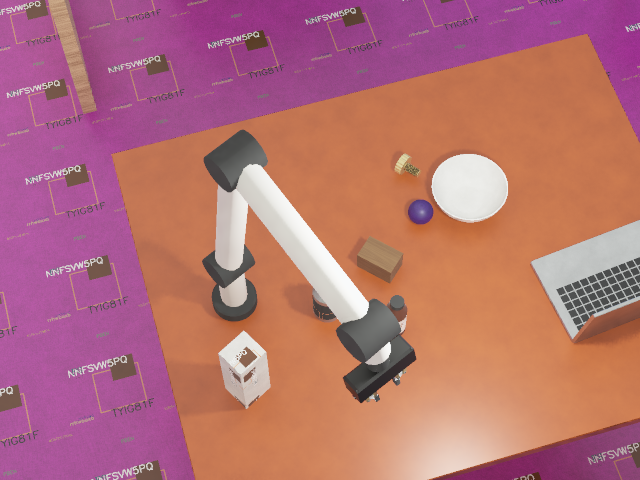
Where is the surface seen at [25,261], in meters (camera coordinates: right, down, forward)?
(-0.831, 0.061, 3.679)

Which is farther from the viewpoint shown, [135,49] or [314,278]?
[135,49]

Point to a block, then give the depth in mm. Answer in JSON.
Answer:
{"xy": [379, 259], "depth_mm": 2826}

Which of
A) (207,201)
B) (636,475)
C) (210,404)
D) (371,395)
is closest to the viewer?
(371,395)

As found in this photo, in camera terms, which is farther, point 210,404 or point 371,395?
point 210,404

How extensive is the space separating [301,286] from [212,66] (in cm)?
131.8

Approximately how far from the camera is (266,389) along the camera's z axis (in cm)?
274.0

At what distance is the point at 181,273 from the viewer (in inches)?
113.22

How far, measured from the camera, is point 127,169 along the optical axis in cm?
300.0

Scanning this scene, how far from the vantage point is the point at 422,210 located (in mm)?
2880

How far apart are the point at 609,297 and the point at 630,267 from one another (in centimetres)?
9.0

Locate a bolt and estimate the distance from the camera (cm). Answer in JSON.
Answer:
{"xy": [406, 166], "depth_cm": 295.9}

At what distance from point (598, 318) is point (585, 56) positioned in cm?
78.6

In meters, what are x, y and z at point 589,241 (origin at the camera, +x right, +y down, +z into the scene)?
(0.597, 0.003, 2.888)

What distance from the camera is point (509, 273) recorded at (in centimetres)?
286.7

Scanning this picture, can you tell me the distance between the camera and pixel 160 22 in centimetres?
405.7

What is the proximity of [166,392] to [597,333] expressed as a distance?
1247mm

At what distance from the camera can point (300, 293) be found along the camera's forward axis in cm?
285.0

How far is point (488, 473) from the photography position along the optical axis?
338.2 cm
